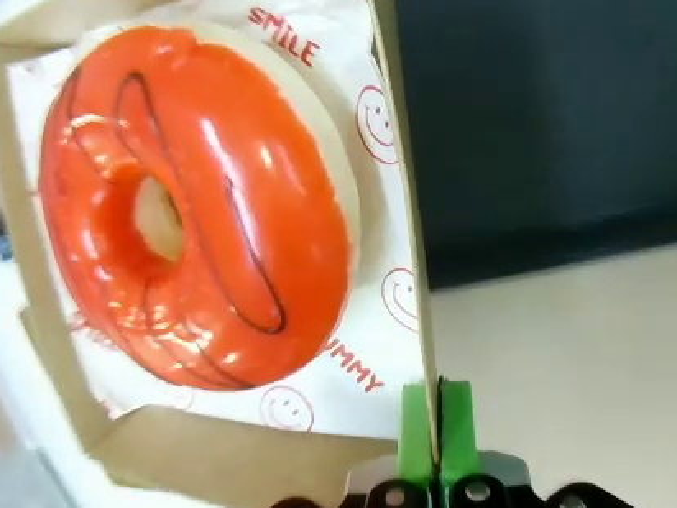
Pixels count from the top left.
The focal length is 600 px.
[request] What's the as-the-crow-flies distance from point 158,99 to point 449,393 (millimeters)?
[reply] Estimated: 89mm.
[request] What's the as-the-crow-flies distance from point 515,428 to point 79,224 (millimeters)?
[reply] Estimated: 229mm.
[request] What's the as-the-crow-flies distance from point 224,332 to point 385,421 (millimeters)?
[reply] Estimated: 56mm.
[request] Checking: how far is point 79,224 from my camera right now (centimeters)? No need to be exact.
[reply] About 13cm.
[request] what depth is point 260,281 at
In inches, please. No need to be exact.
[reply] It's roughly 5in from the lens.
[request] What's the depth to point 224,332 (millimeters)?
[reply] It's roughly 124mm from the lens.
